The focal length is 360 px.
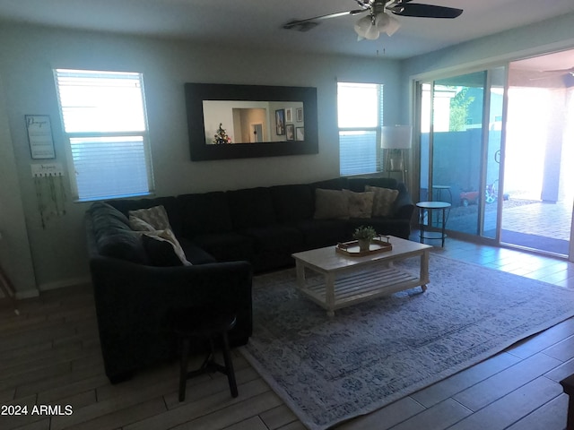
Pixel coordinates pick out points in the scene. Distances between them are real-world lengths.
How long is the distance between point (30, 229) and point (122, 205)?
2.98 feet

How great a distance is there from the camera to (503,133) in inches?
177

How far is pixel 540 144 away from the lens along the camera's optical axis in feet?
17.0

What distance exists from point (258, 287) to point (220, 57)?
9.00 feet

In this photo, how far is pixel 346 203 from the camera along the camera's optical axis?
4.63m

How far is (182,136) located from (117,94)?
797 mm

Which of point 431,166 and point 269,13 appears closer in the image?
point 269,13

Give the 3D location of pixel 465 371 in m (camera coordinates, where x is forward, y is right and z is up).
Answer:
(2.21, 1.08, -0.95)

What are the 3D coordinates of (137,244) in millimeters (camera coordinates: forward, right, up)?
(2350, -963, -188)

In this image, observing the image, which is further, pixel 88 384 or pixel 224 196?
pixel 224 196

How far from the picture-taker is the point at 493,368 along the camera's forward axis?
2.22 m

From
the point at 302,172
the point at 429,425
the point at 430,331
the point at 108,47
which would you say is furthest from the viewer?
the point at 302,172

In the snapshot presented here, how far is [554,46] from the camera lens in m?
3.78

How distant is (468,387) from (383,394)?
0.50m

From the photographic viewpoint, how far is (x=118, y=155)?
158 inches

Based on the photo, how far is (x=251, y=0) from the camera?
2.98 m

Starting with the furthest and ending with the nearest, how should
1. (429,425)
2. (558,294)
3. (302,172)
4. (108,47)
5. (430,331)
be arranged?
(302,172), (108,47), (558,294), (430,331), (429,425)

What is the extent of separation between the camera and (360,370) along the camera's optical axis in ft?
7.38

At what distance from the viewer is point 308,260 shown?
10.2ft

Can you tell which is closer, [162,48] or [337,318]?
[337,318]

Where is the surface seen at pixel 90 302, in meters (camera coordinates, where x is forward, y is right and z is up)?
(3.46, -1.87, -0.83)

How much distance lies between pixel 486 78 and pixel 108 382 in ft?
16.8

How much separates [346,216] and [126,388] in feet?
10.3
